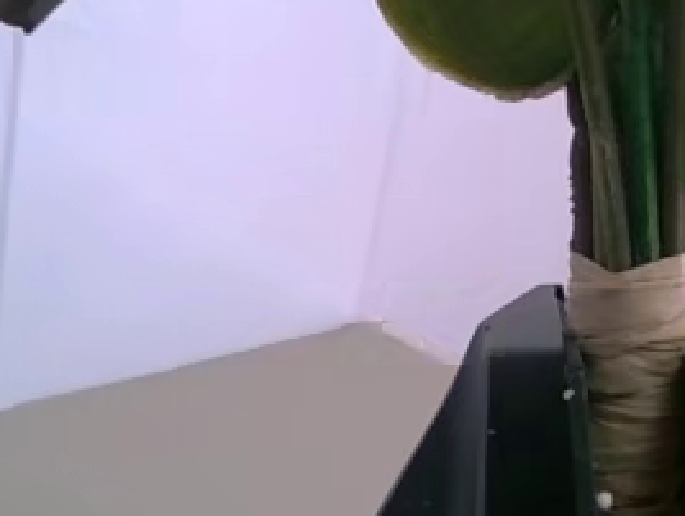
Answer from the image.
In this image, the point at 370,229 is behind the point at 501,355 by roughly 90.7 cm.
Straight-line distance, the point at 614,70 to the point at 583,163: 0.8 cm.
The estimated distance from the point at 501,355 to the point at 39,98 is 65.5 cm.
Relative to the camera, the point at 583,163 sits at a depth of 7.8 cm.
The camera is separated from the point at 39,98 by 69.2 cm.
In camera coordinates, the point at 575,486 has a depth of 6.6 cm.
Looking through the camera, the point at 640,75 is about 7.5 cm away.
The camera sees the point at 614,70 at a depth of 7.5 cm.
